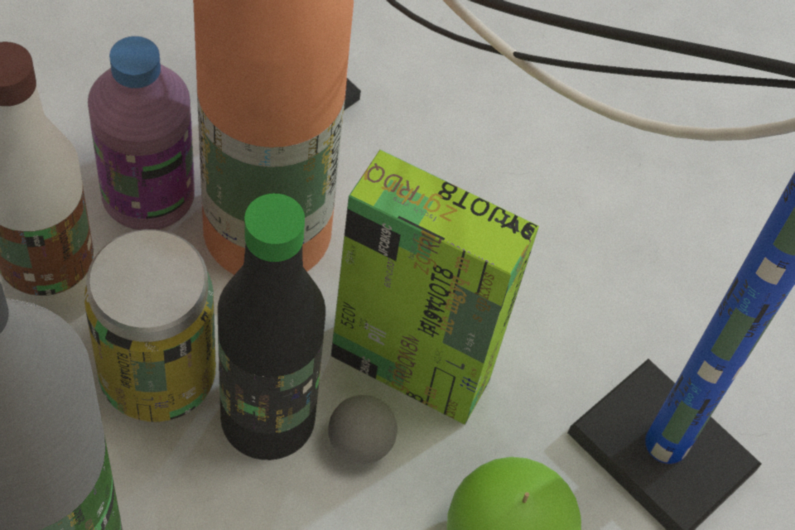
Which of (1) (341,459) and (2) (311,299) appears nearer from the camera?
(2) (311,299)

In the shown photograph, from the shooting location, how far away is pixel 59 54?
1.06 metres

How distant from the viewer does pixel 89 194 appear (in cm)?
100.0

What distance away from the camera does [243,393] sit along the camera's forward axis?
83.8 centimetres

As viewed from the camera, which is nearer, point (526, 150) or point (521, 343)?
point (521, 343)

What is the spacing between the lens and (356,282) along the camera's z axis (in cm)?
86.0

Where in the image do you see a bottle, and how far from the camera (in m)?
(270, 336), 0.783 m

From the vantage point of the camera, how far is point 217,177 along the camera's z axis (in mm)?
892

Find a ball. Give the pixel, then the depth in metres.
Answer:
(363, 429), 0.882 metres

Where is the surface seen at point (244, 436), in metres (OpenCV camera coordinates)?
(-0.093, 0.104, 0.888)

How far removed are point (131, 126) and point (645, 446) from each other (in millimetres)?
378

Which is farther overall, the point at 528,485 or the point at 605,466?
the point at 605,466

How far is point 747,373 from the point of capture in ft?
3.19

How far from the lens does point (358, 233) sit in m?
0.82

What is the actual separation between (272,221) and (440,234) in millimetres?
102

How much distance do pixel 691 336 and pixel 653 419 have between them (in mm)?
80

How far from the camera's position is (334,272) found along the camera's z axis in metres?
0.98

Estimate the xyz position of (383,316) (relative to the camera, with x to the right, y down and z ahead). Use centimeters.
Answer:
(-0.9, 3.1, 87.6)

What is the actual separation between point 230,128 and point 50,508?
249mm
